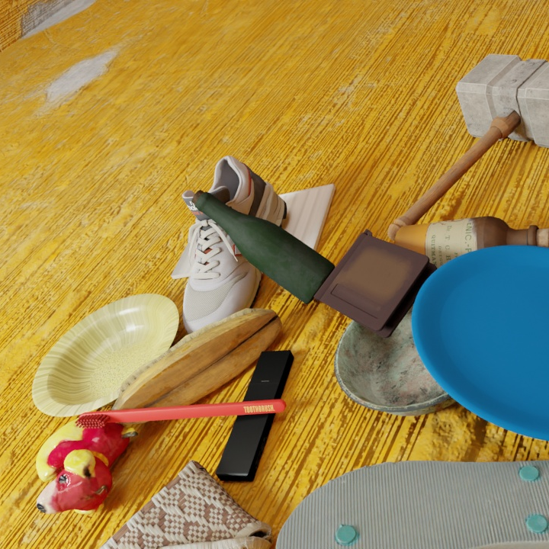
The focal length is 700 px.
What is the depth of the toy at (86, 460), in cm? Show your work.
Edges: (39, 510), (136, 432)
Actual size across the view ≈ 12.4 cm
Apparent size = √((136 − 39)² + (510 − 432)²) = 124 px
Distance from the camera = focal length × actual size / apparent size = 700 × 12.4 / 124 = 70.0 cm
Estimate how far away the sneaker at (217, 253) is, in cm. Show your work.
Edges: (249, 167), (187, 333)
Actual size across the view ≈ 21.3 cm
Apparent size = √((249 − 187)² + (333 − 167)²) = 177 px
Distance from the camera = focal length × actual size / apparent size = 700 × 21.3 / 177 = 84.2 cm
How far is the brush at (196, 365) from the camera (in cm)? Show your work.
Edges: (113, 410), (267, 309)
Actual size across the view ≈ 19.5 cm
Apparent size = √((267 − 113)² + (410 − 309)²) = 184 px
Distance from the camera = focal length × actual size / apparent size = 700 × 19.5 / 184 = 74.2 cm
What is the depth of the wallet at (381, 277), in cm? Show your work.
Edges: (401, 246), (354, 321)
Actual size across the view ≈ 8.7 cm
Apparent size = √((401 − 354)² + (321 − 246)²) = 89 px
Distance from the camera = focal length × actual size / apparent size = 700 × 8.7 / 89 = 68.4 cm
